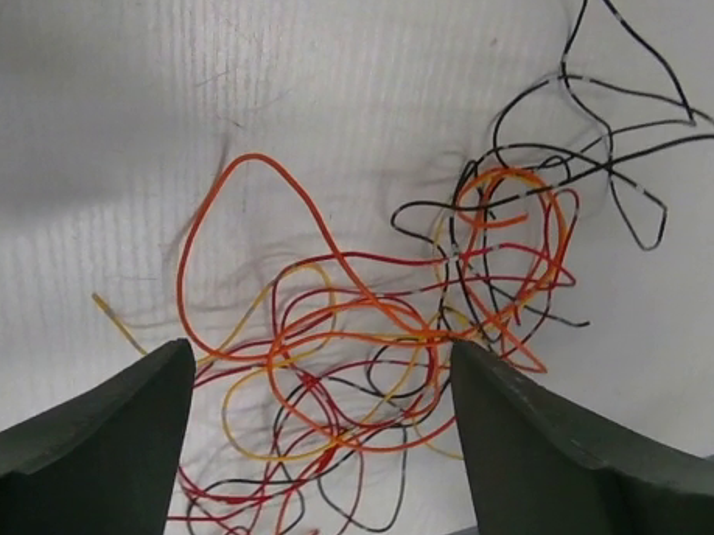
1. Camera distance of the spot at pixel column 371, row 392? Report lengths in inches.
~10.2 in
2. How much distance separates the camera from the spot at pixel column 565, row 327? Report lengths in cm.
~29.6 cm
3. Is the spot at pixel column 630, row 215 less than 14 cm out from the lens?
No
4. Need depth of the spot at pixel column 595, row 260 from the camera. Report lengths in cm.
~28.5 cm
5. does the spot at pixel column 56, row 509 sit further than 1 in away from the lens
Yes
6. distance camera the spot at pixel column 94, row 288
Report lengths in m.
~0.189 m
